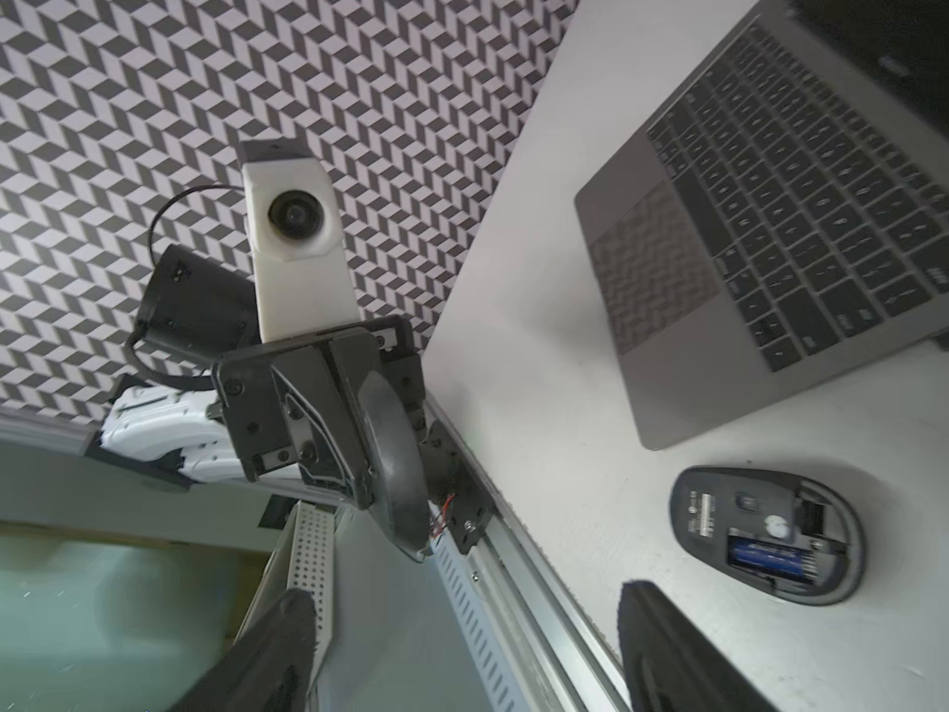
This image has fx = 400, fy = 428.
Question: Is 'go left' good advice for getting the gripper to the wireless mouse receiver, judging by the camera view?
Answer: No

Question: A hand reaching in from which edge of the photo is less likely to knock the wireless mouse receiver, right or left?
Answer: Left

